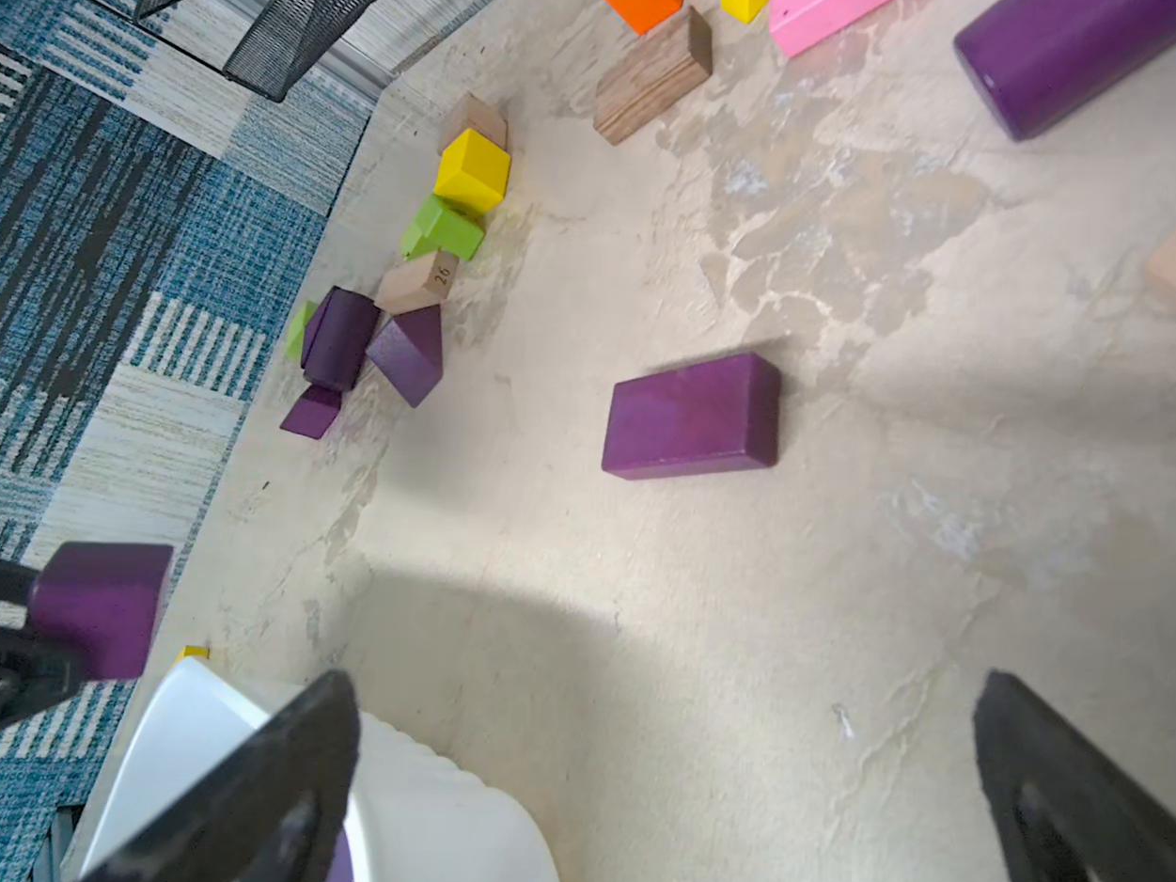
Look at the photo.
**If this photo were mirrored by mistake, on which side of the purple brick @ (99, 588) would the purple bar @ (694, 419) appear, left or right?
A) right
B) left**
B

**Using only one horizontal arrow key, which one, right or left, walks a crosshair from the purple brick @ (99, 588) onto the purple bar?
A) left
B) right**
B

